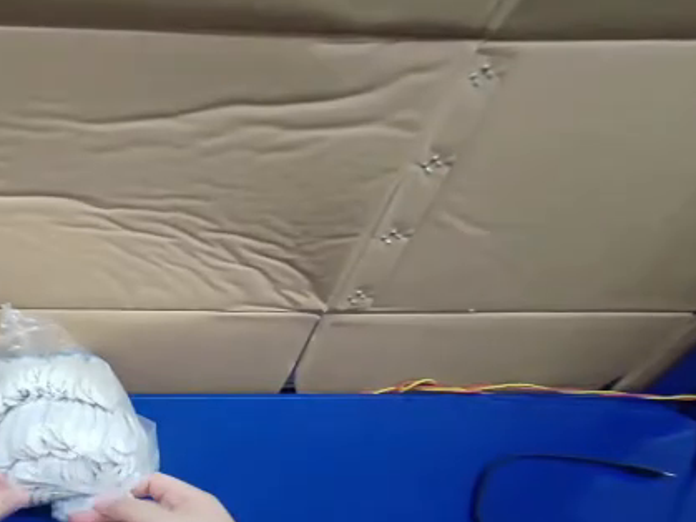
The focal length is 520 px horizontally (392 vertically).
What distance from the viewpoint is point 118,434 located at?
0.33m

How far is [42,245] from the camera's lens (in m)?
0.42

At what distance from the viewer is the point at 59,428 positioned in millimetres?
309

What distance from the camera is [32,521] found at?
0.29 metres

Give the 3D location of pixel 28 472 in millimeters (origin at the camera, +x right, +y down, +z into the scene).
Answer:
(-173, 177, 290)

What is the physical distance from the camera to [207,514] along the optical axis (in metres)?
0.30

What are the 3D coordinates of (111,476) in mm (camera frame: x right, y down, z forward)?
(-121, 179, 313)

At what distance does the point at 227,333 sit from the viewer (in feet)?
1.83

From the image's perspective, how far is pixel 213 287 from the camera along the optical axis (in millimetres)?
528

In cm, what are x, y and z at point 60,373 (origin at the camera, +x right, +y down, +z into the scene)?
(-17.6, 9.8, 35.4)

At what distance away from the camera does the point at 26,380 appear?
1.107ft

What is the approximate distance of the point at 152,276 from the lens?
48.9cm
